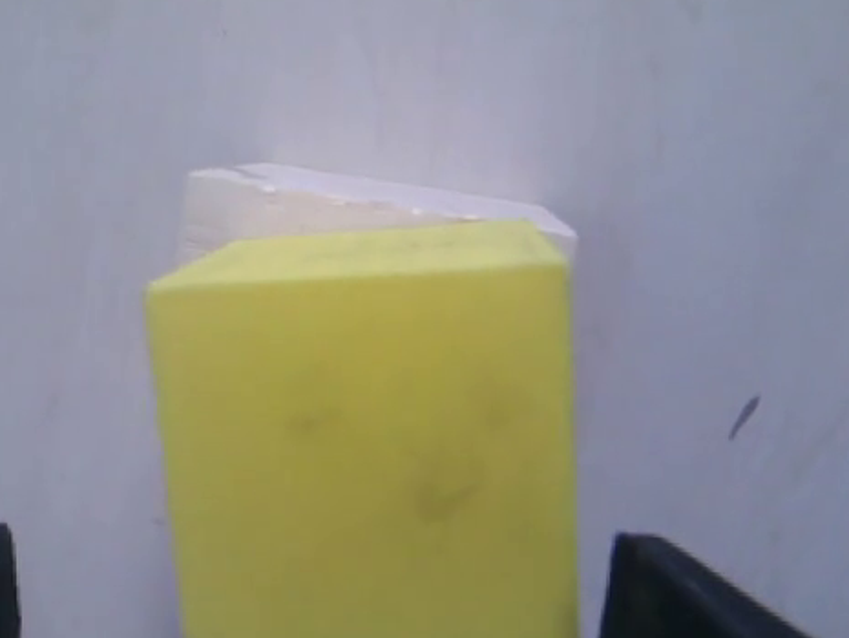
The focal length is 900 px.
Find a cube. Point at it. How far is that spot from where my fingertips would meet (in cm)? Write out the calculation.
Where the fingertips would meet: at (323, 596), depth ≈ 12.0 cm
Cube: at (364, 388), depth ≈ 12.3 cm
Ahead = object depth - fingertip depth = 12.3 - 12.0 = 0.3 cm
Right of the fingertips ≈ 0.6 cm
Down from the fingertips ≈ -2.7 cm
Straight-line distance = sqrt(ahead^2 + right^2 + down^2) = sqrt(0.3^2 + 0.6^2 + (-2.7)^2) = 2.8 cm
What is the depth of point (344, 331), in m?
0.12
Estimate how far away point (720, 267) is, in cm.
24.6
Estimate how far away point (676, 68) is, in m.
0.24
